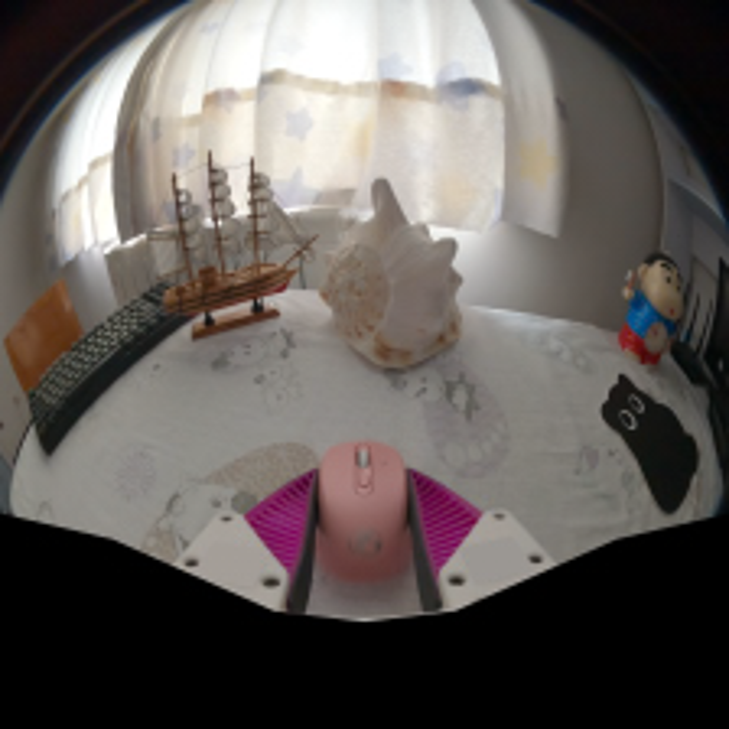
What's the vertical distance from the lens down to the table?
roughly 19.7 centimeters
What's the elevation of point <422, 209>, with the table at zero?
roughly 12.9 centimeters
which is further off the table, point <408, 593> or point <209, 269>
point <209, 269>
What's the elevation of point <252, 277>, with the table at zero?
roughly 6.8 centimeters
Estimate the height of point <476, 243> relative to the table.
roughly 5.9 centimeters
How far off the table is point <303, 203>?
roughly 12.3 centimeters
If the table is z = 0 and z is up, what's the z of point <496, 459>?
roughly 0.0 centimeters
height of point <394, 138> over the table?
roughly 27.3 centimeters
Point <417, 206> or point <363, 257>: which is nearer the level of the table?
point <363, 257>
